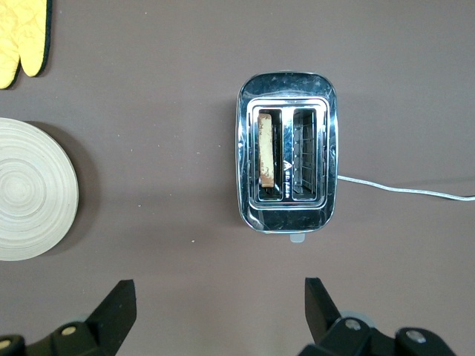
Robot, how far forward along the tool axis is the toaster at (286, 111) from your fingertips? Report lengths in centimetres. Reply in plain English.
Moving straight along its axis, the tool tip reaches the level of the toaster after 28 centimeters.
Test item: indicate whether the toaster is located left or right of the gripper. Reply in plain English.
Horizontally, the toaster is offset from the gripper to the right.
